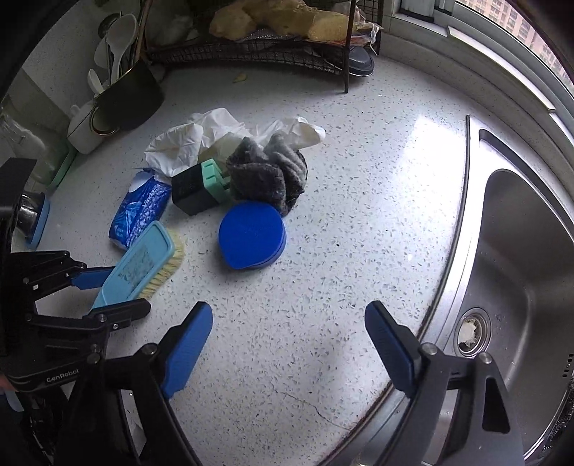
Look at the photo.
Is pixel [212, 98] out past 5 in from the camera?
yes
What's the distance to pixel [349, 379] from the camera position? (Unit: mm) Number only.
123
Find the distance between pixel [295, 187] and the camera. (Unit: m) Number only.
0.140
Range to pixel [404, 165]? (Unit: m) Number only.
0.161
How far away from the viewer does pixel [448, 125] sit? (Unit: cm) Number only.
16.9
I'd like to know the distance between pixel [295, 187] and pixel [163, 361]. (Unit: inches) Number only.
4.9
